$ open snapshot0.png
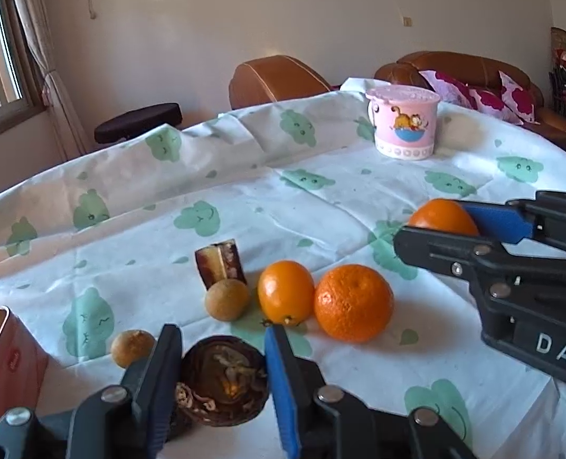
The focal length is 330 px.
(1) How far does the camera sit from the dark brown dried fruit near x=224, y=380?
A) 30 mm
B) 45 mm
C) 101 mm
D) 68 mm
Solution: C
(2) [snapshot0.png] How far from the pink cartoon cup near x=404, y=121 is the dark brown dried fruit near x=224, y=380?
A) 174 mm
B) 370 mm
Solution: B
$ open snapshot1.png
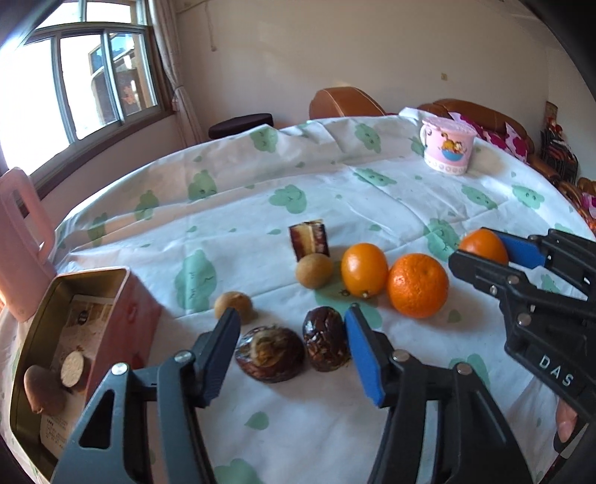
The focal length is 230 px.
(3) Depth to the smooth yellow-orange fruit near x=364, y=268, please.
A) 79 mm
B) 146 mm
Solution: B
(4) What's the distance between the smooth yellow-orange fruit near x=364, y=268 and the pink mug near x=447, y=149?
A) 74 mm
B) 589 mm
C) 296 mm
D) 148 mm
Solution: C
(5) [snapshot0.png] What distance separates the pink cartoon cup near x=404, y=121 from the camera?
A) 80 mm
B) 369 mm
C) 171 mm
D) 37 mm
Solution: B
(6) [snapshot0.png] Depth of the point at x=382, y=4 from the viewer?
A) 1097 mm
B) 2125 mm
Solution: B
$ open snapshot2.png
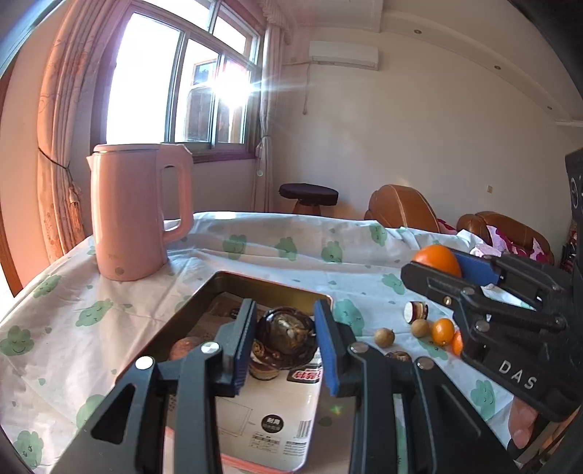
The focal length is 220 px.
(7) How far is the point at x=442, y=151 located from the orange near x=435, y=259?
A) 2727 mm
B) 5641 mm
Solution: A
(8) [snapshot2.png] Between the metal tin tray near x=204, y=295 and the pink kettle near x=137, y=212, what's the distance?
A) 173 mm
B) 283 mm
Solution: A
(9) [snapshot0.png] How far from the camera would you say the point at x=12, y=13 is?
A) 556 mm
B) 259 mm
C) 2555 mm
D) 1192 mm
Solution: D
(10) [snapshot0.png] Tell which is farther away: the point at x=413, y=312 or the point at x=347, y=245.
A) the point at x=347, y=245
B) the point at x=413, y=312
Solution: A
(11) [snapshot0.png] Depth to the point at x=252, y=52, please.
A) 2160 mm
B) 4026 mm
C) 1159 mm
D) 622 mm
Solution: A
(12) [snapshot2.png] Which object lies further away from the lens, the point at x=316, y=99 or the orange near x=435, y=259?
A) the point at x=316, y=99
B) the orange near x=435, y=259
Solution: A
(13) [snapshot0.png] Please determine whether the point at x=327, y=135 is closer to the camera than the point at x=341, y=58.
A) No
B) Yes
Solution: B
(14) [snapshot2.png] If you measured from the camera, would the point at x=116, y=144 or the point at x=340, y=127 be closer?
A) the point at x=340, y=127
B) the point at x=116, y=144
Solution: B
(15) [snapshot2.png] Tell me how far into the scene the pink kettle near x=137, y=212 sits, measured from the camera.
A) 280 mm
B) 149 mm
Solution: A
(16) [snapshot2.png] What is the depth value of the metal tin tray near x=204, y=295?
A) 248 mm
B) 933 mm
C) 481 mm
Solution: A
